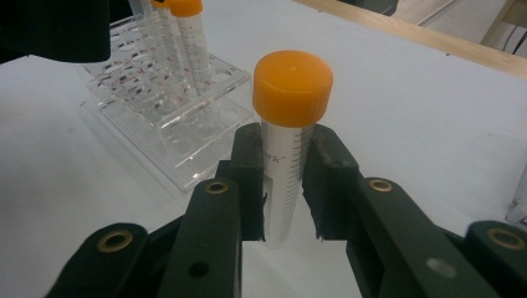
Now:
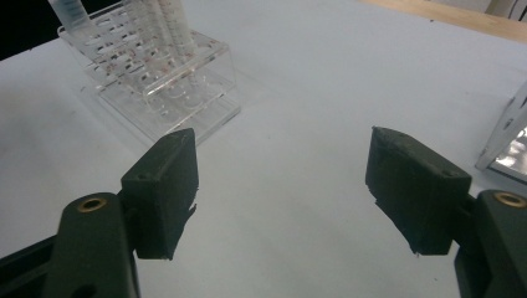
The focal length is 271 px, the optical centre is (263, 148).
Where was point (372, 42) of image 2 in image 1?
[388, 73]
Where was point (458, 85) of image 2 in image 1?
[479, 125]
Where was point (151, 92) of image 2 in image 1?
[165, 125]
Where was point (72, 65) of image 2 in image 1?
[72, 76]
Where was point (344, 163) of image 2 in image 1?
hidden
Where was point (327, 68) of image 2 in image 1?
[344, 98]
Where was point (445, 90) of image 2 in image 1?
[467, 130]
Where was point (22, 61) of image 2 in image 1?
[18, 68]
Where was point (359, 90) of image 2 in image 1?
[378, 124]
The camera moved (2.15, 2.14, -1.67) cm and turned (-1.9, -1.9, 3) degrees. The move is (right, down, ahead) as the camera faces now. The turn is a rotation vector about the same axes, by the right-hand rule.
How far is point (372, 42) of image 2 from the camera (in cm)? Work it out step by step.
Match in image 1: (388, 73)
Lens distortion: small
Corrected for the turn = (388, 73) rotated by (1.9, 1.9, -3) degrees = (396, 55)
Disparity in x = 396 − 372 = 24 px
Pixels from centre = 396 − 263 = 133 px
Depth = (focal length × move right − pixels from centre × move ahead) / disparity = (271 × 2.15 − 133 × (-1.67)) / 24 = (582.65 − (-222.11)) / 24 = 804.76 / 24 = 33.5 cm
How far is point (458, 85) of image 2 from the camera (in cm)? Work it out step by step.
Match in image 1: (479, 125)
Lens distortion: small
Corrected for the turn = (479, 125) rotated by (1.9, 1.9, -3) degrees = (493, 103)
Disparity in x = 493 − 458 = 35 px
Pixels from centre = 493 − 263 = 230 px
Depth = (focal length × move right − pixels from centre × move ahead) / disparity = (271 × 2.15 − 230 × (-1.67)) / 35 = (582.65 − (-384.1)) / 35 = 966.75 / 35 = 27.6 cm
